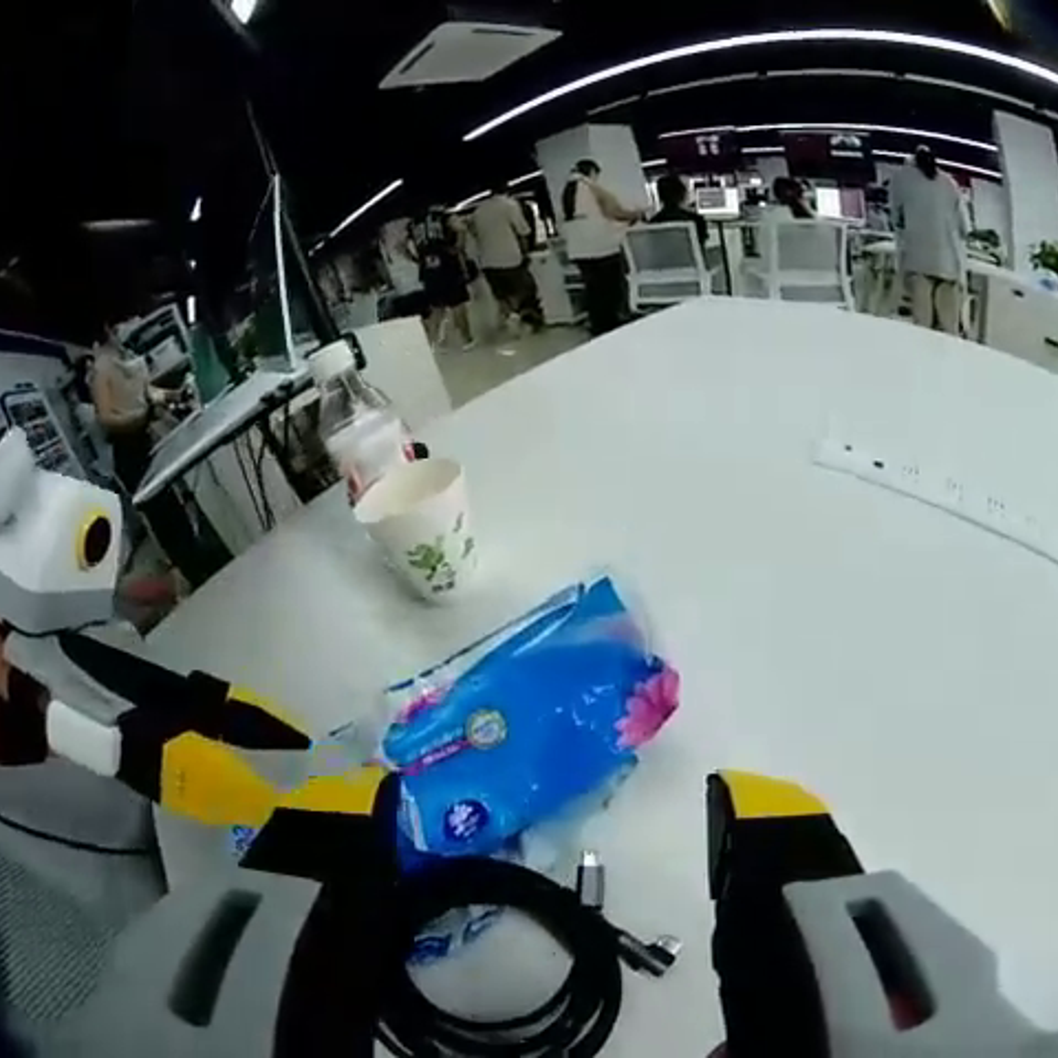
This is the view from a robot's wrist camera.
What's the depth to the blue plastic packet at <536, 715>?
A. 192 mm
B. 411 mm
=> A
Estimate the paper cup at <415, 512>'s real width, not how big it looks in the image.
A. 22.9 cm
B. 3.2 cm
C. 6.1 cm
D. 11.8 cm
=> C
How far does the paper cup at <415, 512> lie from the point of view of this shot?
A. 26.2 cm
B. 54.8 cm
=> A
